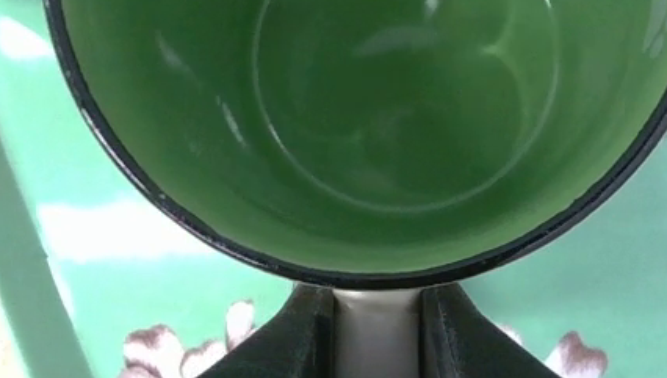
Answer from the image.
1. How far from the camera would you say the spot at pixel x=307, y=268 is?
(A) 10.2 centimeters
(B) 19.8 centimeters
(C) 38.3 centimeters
A
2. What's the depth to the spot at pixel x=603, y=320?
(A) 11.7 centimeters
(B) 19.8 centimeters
B
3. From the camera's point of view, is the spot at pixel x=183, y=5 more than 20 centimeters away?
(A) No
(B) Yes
A
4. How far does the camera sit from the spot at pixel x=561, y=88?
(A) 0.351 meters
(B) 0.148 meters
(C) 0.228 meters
B
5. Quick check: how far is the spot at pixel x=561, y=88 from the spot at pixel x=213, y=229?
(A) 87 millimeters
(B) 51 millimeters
A
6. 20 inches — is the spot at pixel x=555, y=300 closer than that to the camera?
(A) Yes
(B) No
A
